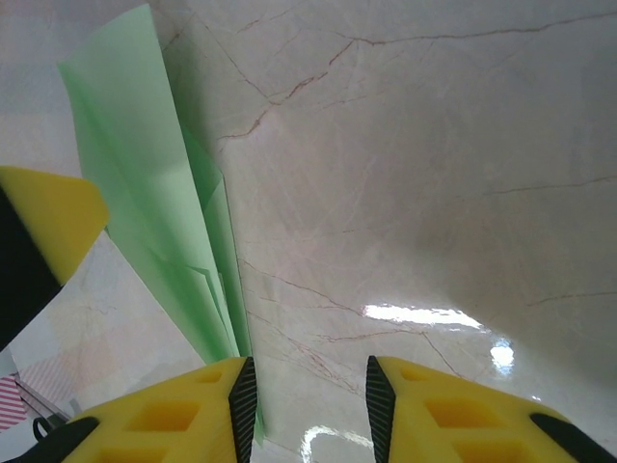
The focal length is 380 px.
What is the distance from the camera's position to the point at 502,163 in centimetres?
8.8

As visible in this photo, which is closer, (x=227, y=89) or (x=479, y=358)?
(x=479, y=358)

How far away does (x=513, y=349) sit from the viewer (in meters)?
0.10

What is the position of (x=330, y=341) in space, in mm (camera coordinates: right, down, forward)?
(10, 40, 139)

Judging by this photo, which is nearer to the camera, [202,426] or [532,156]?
[202,426]

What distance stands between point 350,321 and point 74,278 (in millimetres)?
270

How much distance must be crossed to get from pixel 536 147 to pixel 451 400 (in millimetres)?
57

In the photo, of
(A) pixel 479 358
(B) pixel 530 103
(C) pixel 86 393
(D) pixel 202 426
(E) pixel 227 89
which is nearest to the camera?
(D) pixel 202 426

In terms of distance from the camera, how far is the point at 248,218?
0.15m

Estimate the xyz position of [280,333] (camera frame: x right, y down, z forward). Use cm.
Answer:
(-1.0, 4.1, 15.7)

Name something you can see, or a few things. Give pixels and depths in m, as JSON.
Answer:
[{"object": "plane", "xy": [154, 213], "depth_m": 0.178}]

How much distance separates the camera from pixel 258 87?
130mm

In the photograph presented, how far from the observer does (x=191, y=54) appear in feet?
0.48

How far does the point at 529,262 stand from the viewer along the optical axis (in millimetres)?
90

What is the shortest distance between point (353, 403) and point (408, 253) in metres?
0.07

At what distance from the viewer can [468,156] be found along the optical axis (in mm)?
93

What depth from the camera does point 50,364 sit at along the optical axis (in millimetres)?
449

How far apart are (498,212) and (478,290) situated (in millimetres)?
22
